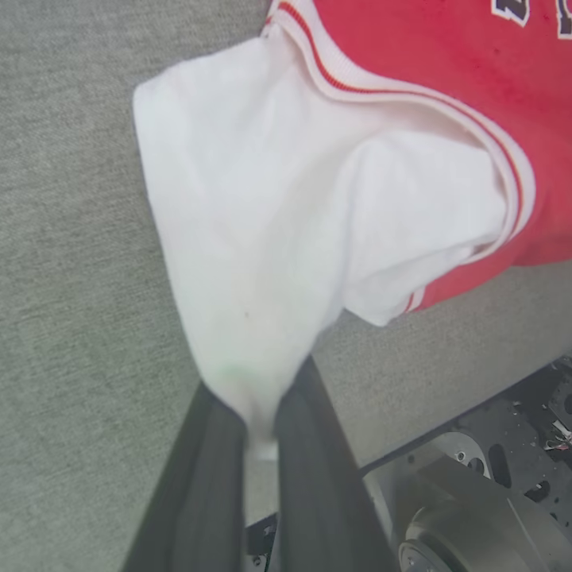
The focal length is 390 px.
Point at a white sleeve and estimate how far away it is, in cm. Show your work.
Location: (265, 198)
Endpoints: (158, 75), (391, 318)
Size in pixels = sqrt((391 - 158)^2 + (318 - 75)^2) = 337 px
Actual size: about 11.2 cm
Depth = focal length * actual size / size in pixels = 390 * 11.2 / 337 = 13.0 cm
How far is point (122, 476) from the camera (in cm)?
13.3
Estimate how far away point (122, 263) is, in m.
0.125
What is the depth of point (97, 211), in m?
0.122
